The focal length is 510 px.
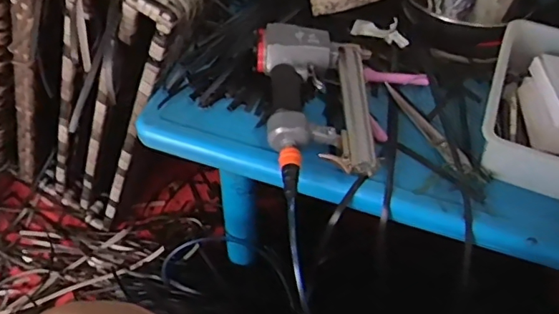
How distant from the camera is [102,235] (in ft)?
3.762

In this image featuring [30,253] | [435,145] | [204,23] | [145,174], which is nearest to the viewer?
[435,145]

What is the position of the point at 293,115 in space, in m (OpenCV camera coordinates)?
(0.018, -0.052, 0.652)

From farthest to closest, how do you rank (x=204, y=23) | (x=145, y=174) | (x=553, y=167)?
(x=145, y=174), (x=204, y=23), (x=553, y=167)

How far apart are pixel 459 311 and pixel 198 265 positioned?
526mm

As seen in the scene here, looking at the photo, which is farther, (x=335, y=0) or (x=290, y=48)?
(x=335, y=0)

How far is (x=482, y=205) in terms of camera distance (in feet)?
2.064

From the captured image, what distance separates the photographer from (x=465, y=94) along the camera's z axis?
76.1 centimetres

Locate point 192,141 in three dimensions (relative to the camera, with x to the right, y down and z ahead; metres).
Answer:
(-0.118, -0.020, 0.693)

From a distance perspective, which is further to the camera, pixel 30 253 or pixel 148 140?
pixel 30 253

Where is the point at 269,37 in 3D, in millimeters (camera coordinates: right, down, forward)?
(-15, -167, 728)

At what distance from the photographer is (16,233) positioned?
112.6 cm

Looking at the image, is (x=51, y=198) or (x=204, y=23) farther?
(x=51, y=198)

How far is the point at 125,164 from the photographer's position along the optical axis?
0.890 meters

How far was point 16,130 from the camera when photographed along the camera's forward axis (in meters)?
1.069

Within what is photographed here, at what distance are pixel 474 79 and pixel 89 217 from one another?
85.3 cm

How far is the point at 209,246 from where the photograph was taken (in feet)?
3.484

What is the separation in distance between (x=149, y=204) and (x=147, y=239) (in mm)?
117

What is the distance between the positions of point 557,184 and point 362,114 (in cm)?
25.0

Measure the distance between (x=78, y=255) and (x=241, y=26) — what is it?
24.06 inches

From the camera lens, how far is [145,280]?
100.7cm

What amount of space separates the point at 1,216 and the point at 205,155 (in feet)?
2.333

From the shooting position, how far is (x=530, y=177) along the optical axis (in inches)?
24.57
